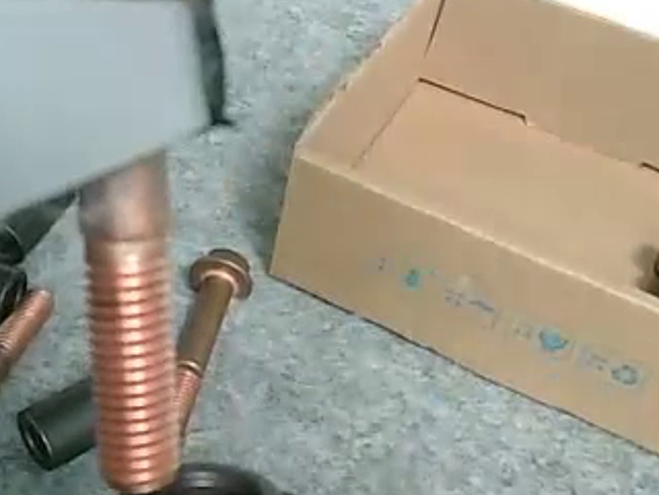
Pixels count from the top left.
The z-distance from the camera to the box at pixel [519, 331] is 281 mm.
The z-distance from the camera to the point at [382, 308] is 299 mm.
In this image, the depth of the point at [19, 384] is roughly 258 mm.
